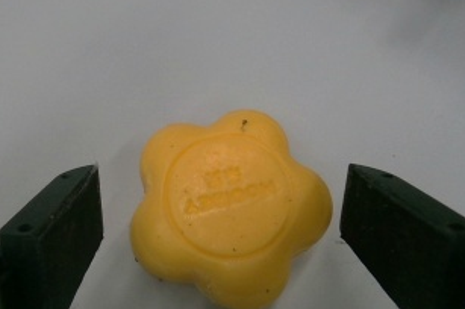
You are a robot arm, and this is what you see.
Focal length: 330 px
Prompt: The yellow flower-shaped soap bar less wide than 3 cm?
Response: no

